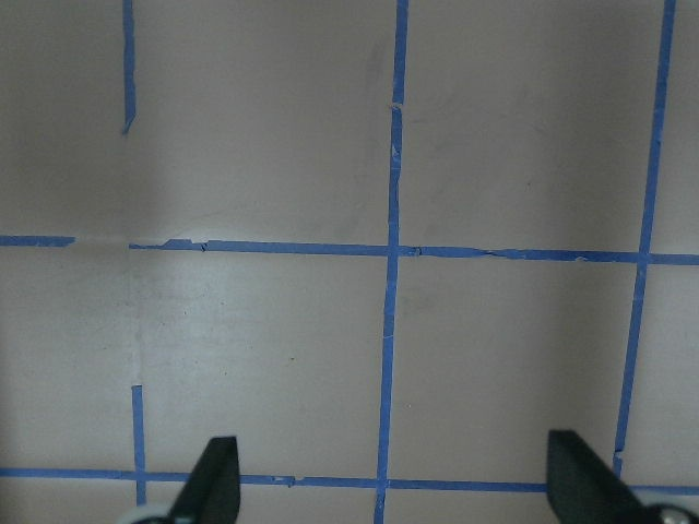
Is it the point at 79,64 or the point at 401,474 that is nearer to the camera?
the point at 79,64

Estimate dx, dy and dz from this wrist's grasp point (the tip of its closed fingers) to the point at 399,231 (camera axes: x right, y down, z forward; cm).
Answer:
(3.0, -8.5, 31.8)

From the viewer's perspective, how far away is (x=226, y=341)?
0.493m

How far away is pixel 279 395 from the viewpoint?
50.2 cm

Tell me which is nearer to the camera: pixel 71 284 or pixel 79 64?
pixel 79 64

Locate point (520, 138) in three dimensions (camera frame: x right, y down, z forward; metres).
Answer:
(0.151, -0.111, 0.464)

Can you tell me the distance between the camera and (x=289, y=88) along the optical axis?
45.8 centimetres

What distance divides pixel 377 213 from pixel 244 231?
127 millimetres

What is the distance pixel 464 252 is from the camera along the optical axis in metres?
0.480

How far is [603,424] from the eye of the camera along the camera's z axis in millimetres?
506

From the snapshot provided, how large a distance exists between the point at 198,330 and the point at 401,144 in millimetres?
263

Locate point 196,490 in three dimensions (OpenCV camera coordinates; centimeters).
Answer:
(-3.7, 5.3, 11.6)

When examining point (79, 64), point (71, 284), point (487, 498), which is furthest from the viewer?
point (487, 498)

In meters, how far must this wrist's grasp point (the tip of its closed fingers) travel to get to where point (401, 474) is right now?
0.391

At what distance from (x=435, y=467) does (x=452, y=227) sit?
0.804 ft

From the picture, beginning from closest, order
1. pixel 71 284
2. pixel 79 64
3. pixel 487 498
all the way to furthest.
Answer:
pixel 79 64
pixel 71 284
pixel 487 498

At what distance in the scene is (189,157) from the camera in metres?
0.467

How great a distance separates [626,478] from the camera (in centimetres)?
51.6

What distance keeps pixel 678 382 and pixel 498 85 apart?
1.123 feet

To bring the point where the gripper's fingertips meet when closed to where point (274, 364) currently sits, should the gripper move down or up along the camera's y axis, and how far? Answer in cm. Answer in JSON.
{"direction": "down", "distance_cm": 4.4}

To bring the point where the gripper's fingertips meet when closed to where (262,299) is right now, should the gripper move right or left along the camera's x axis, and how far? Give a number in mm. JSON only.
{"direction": "left", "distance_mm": 101}

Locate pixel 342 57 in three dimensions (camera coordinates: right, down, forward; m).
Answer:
(-0.012, -0.181, 0.454)

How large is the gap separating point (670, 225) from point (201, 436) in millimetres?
500

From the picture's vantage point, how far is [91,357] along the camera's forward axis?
49.6cm

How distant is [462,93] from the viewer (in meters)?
0.458

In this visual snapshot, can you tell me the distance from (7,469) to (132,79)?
0.415m

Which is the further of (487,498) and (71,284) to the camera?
(487,498)
